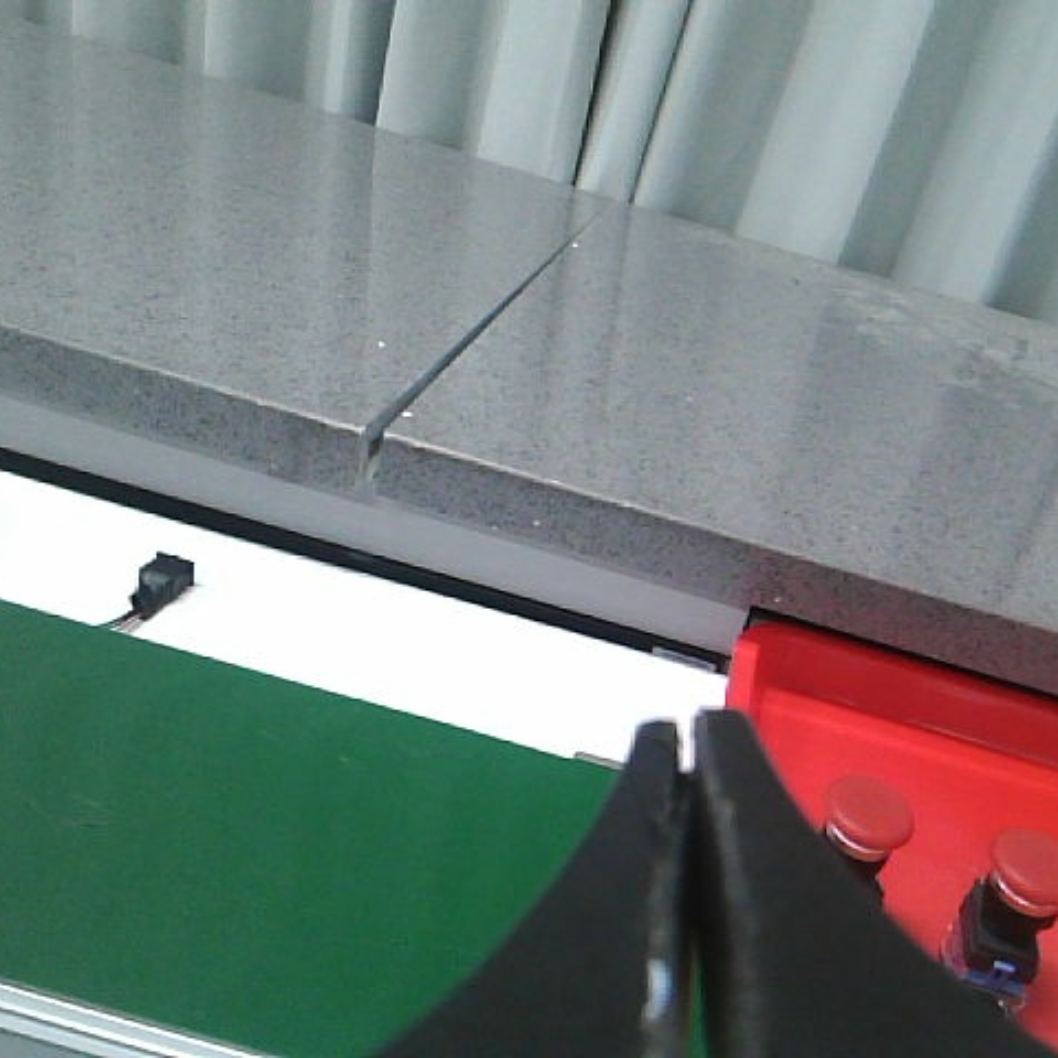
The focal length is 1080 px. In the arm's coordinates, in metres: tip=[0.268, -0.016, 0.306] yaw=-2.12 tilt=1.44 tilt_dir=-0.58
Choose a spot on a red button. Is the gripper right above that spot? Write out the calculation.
Red button: at (869, 814)
Spot straight below the gripper: below the picture
Error right in the picture ~ 0.116 m
Error up in the picture ~ 0.238 m
Picture right, in the arm's axes = (cos(yaw), sin(yaw)) = (cos(-2.12), sin(-2.12)) = (-0.522, -0.853)
Picture up, in the arm's axes = (-sin(yaw), cos(yaw)) = (0.853, -0.522)
Move = error right * picture right + error up * picture up = 0.116 * (-0.522, -0.853) + 0.238 * (0.853, -0.522) = (0.142, -0.223) m
Target = tip + move = (0.268, -0.016) + (0.142, -0.223) = (0.410, -0.239) m
Distance to move = sqrt(0.142**2 + (-0.223)**2) = 0.264 m
Lined up (within 0.02 m)? 0.264 >= 0.02, so no
